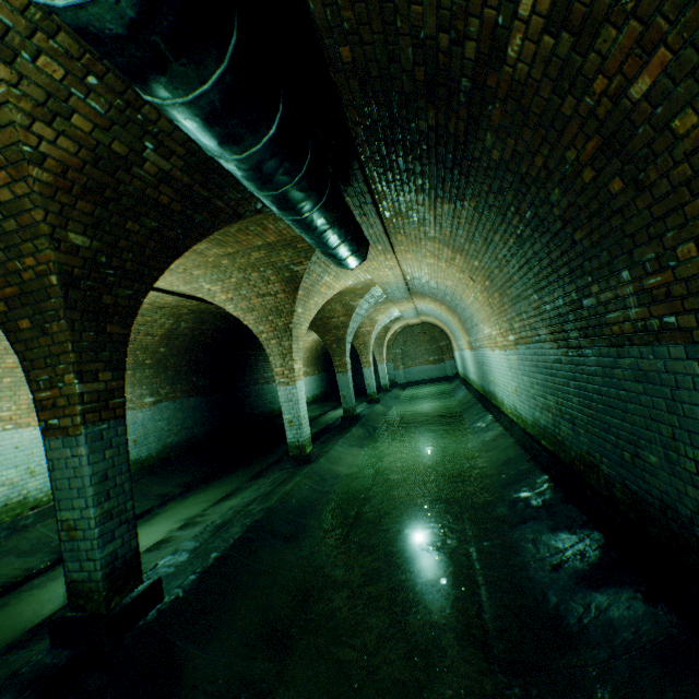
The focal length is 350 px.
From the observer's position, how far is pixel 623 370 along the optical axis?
2805 millimetres

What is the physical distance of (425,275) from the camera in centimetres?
984

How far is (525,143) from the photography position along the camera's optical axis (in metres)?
2.72

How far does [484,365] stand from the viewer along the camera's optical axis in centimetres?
1068

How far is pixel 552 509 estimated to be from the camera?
13.9ft

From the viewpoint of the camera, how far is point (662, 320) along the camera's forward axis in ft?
7.23

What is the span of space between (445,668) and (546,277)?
149 inches

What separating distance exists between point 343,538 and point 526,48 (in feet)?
17.8

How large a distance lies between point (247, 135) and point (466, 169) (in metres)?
2.53

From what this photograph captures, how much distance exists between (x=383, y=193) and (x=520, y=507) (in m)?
4.71

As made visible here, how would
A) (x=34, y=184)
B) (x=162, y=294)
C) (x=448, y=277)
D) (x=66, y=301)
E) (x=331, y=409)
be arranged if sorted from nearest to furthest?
(x=34, y=184), (x=66, y=301), (x=162, y=294), (x=448, y=277), (x=331, y=409)

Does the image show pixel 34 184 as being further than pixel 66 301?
No

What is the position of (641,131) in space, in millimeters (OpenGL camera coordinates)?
(1541, 1149, -1844)

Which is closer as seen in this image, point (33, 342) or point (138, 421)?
point (33, 342)

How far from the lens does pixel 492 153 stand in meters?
3.15

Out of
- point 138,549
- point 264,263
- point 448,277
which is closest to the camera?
point 138,549

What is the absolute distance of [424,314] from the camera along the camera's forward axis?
20.1 m

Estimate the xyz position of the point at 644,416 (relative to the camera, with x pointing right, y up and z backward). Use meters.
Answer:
(2.23, -0.51, -2.63)

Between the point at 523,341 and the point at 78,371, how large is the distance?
577cm

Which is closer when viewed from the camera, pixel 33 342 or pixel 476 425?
pixel 33 342

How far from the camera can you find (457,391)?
18.3 m

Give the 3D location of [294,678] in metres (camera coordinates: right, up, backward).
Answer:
(-0.46, -2.74, -2.91)

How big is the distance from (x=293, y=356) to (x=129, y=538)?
4930 millimetres
